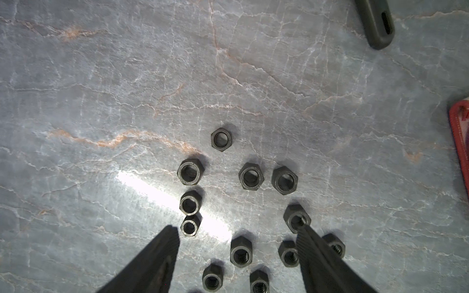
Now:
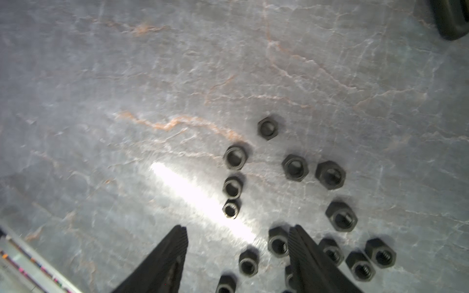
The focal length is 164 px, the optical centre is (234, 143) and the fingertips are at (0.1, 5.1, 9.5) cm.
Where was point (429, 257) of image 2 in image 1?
[372, 243]
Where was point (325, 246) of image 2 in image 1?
[284, 249]
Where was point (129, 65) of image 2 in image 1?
[58, 75]
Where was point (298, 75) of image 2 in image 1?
[248, 83]
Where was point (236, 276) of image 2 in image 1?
[202, 292]
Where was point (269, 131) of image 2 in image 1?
[224, 141]
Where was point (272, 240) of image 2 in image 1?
[233, 251]
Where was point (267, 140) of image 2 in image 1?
[222, 150]
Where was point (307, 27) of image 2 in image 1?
[254, 35]
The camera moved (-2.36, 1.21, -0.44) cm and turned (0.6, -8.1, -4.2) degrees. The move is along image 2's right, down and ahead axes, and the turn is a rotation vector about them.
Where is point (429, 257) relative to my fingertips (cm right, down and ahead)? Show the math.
In image 1: (372, 243)
Lens distortion: small
Without the rotation = (372, 243) rotated by (-0.6, 8.1, 4.2) degrees = (409, 272)
Parallax in x = 409 - 429 = -20 px
Pixels from centre = 409 - 234 = 175 px
Depth = (focal length * move right - pixels from centre * move ahead) / parallax = (164 * (-2.36) - 175 * (-0.44)) / (-20) = (-387.04 - (-77)) / (-20) = -310.04 / (-20) = 15.5 cm
Right of the camera ~ 18.4 cm
Down from the camera ~ 10.1 cm
Offset = (right, down, depth) - fingertips = (18.4, 10.1, 15.5) - (0.1, 5.1, 9.5) = (18.3, 5.0, 6.0) cm
Is that point where the fingertips would close? no
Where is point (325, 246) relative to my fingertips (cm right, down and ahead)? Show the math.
In image 1: (284, 249)
Lens distortion: small, but non-square pixels can throw off triangulation
Depth ~ 16.9 cm
Right of the camera ~ 9.3 cm
Down from the camera ~ 9.9 cm
Offset = (right, down, depth) - fingertips = (9.3, 9.9, 16.9) - (0.1, 5.1, 9.5) = (9.2, 4.8, 7.4) cm
Is that point where the fingertips would close? no
